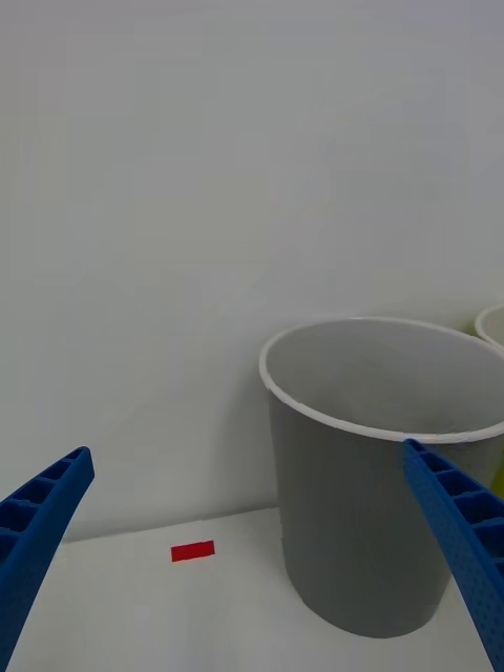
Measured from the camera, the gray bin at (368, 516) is 0.289 m away.
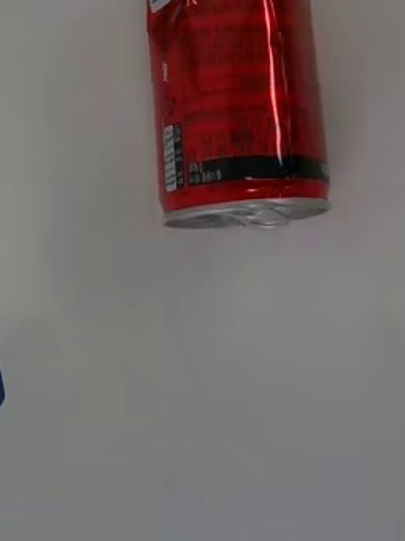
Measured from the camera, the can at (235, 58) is 0.170 m away.
